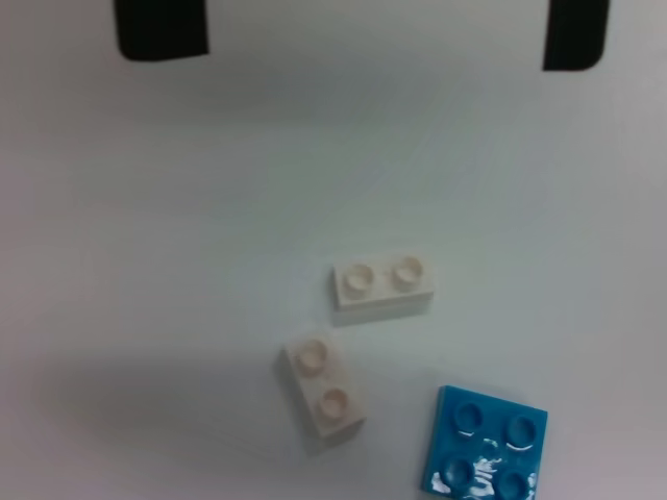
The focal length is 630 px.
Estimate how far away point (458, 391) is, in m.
0.20
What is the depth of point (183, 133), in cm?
22.9
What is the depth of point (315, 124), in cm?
23.0
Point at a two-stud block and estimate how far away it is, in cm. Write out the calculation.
Location: (386, 280)
Endpoints: (336, 286), (432, 275)
Span in pixels = √((432 - 336)² + (286 - 275)²) = 97 px
Actual span ≈ 3.1 cm
Depth = focal length · actual span / span in pixels = 630 · 3.1 / 97 = 20.1 cm
